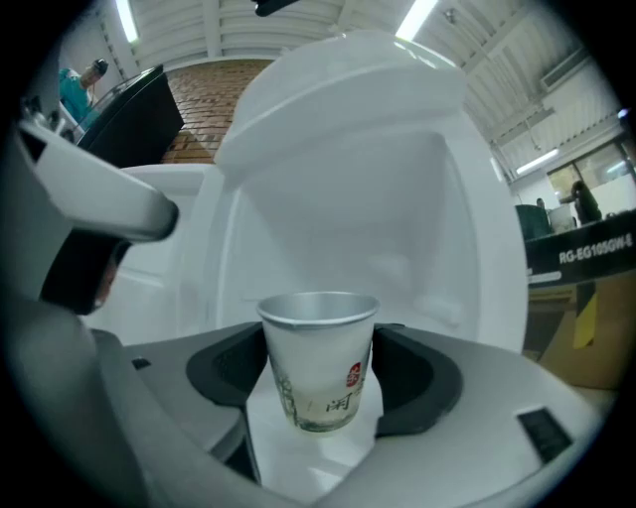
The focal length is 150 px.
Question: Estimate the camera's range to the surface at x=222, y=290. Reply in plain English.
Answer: Estimated at 0.18 m.

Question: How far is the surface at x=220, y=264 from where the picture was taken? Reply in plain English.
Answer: The surface at x=220, y=264 sits about 0.18 m away.

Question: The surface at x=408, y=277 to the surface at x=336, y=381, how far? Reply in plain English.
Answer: The distance is about 0.25 m.

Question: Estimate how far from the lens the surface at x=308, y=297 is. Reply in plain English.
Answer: It's about 0.10 m away.

